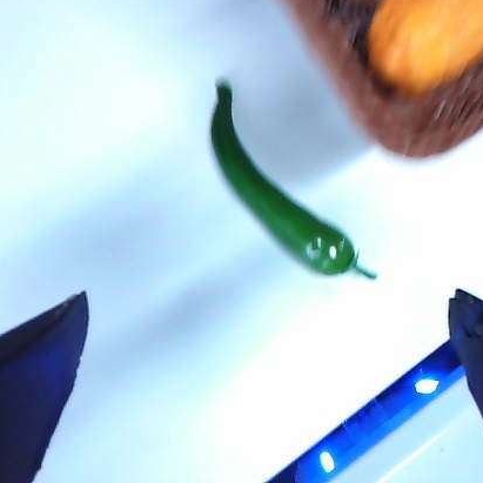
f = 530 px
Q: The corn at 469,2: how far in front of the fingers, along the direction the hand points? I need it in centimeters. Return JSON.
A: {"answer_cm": 16.9}
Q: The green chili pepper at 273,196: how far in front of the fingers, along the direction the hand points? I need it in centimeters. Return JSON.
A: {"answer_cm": 19.8}
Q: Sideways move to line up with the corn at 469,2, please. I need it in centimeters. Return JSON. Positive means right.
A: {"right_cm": 9.8}
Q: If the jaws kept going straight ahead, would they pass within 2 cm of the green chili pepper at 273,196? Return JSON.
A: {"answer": false}
